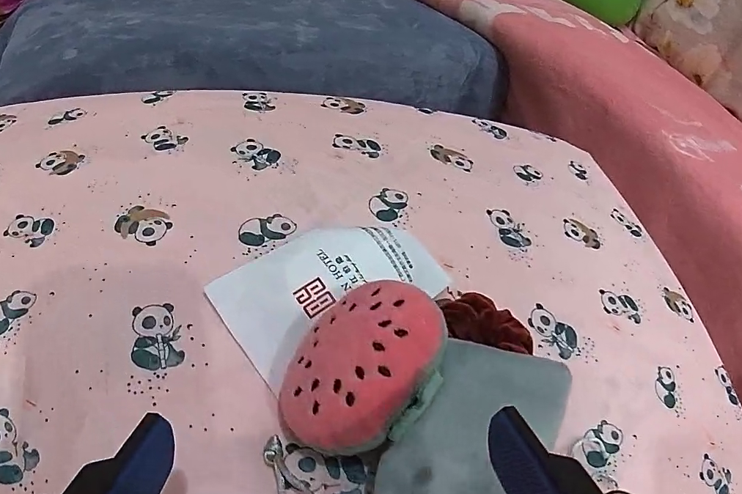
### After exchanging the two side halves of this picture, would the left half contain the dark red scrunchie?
Yes

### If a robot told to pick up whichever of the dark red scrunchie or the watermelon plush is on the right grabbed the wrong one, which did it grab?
The watermelon plush

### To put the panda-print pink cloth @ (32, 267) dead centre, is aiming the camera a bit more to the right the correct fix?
No

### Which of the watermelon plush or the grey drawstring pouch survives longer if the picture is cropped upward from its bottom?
The watermelon plush

